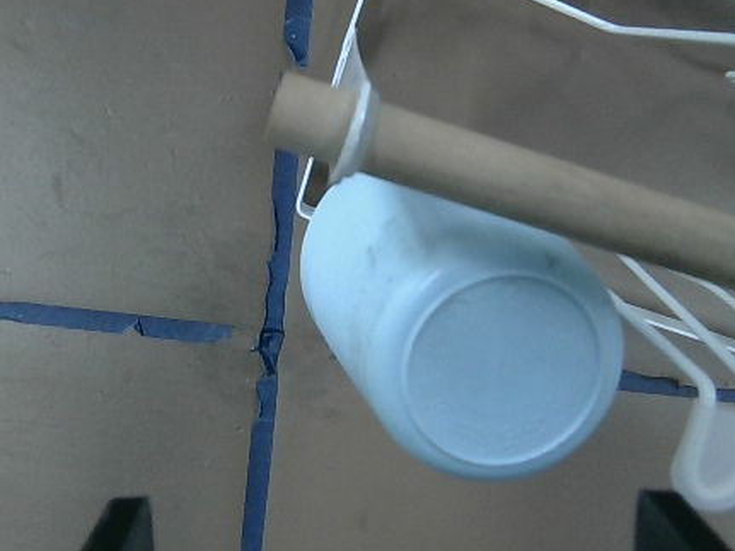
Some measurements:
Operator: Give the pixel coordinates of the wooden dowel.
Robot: (x=601, y=202)
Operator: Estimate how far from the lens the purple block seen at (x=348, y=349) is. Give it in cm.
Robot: I don't see a purple block.
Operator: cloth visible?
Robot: no
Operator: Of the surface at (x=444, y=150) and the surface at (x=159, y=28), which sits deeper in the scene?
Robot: the surface at (x=159, y=28)
